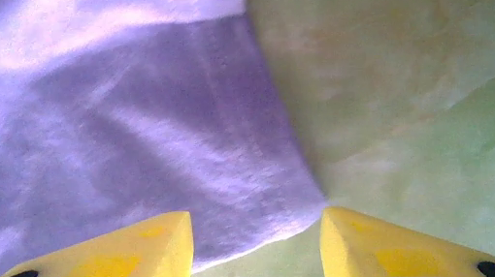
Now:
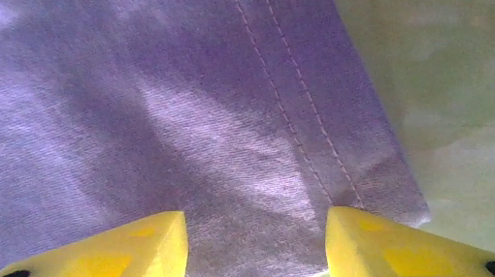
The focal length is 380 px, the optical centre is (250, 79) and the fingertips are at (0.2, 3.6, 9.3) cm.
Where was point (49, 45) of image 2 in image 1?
[77, 86]
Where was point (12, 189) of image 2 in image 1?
[43, 184]
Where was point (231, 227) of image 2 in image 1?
[195, 214]
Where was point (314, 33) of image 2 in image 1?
[251, 83]
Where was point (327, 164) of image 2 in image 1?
[258, 169]
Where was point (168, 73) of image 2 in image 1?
[155, 106]
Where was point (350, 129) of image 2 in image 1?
[274, 145]
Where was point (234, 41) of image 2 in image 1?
[199, 86]
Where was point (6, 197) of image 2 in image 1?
[39, 190]
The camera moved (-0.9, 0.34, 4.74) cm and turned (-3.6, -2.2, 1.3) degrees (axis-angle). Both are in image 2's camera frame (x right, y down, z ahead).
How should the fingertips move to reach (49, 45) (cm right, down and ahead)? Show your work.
Match in image 1: (77, 86)
Lens distortion: small
Without the rotation = (77, 86) rotated by (3.6, 2.2, -1.3) degrees = (94, 66)
Shift in x = 94 − 49 = 45 px
Pixels from centre = 94 − 250 = -156 px
Depth = (focal length × move right − pixels from centre × move ahead) / shift = (380 × (-0.9) − (-156) × 4.74) / 45 = (-342 − (-739.44)) / 45 = 397.44 / 45 = 8.8 cm
Right of the camera = (x − centre x) × depth / focal length = (49 − 250) × 8.8 / 380 = -4.7 cm
Down from the camera = (y − centre y) × depth / focal length = (45 − 79) × 8.8 / 380 = -0.8 cm
From the fingertips = (right, down, depth) − fingertips = (-4.7, -0.8, 8.8) − (0.2, 3.6, 9.3) = (-4.9, -4.4, -0.5) cm
If I closed now, would that point be between the fingertips? no
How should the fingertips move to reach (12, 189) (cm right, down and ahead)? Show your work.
Match in image 1: (43, 184)
Lens distortion: small
Without the rotation = (43, 184) rotated by (3.6, 2.2, -1.3) degrees = (67, 161)
Shift in x = 67 − 12 = 55 px
Pixels from centre = 67 − 250 = -183 px
Depth = (focal length × move right − pixels from centre × move ahead) / shift = (380 × (-0.9) − (-183) × 4.74) / 55 = (-342 − (-867.42)) / 55 = 525.42 / 55 = 9.6 cm
Right of the camera = (x − centre x) × depth / focal length = (12 − 250) × 9.6 / 380 = -6.0 cm
Down from the camera = (y − centre y) × depth / focal length = (189 − 79) × 9.6 / 380 = 2.8 cm
From the fingertips = (right, down, depth) − fingertips = (-6.0, 2.8, 9.6) − (0.2, 3.6, 9.3) = (-6.2, -0.8, 0.3) cm
If I closed now, would that point be between the fingertips? no
